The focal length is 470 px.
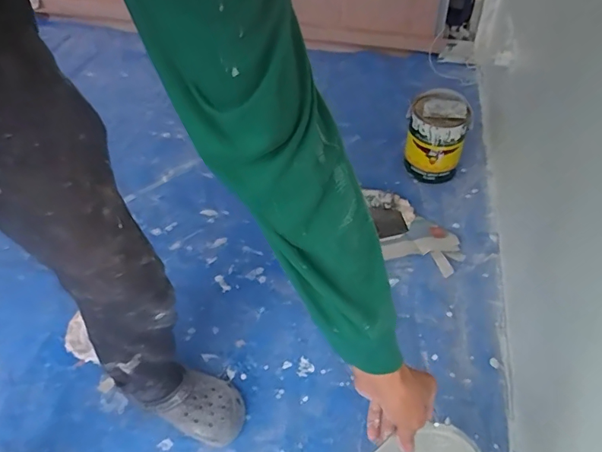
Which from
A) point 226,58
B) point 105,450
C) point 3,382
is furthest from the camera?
point 3,382

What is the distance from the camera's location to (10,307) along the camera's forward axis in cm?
113.4

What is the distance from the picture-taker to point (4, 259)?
120.5 cm

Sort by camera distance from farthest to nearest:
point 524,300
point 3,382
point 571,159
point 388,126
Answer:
point 388,126 → point 524,300 → point 571,159 → point 3,382

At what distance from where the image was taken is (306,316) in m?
1.046

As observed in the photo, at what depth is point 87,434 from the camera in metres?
0.914

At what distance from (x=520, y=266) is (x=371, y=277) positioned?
3.964 feet

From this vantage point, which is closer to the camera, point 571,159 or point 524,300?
point 571,159

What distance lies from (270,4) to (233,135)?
9.7 cm

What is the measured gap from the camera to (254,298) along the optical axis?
1091 mm

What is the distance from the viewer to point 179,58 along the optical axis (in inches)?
11.93

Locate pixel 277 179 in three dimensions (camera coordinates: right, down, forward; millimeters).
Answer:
(-17, -35, 353)

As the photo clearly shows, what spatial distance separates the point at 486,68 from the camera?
154.4 centimetres

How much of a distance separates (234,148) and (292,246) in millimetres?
103

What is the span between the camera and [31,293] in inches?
44.78

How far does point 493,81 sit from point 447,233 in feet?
2.031

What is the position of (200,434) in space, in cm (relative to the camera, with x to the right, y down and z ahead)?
(-17.3, 36.6, 86.1)

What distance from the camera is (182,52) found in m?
0.293

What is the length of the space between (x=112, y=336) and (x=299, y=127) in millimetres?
490

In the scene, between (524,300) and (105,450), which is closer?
(105,450)

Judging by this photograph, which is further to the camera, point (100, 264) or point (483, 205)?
point (483, 205)

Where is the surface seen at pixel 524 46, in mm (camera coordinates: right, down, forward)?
(589, -473, 1171)

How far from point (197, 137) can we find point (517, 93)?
3.980 feet
